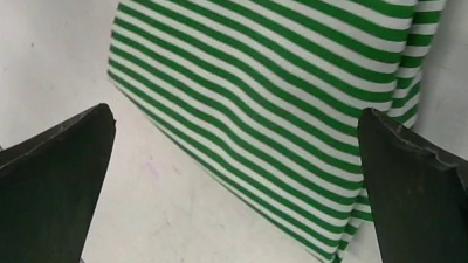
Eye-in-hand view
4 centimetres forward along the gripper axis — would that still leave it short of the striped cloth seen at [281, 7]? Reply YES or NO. YES
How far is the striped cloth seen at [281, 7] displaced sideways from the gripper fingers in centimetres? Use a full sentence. Measured sideways from the fingers, the position of the striped cloth seen at [281, 7] is 2 centimetres right.
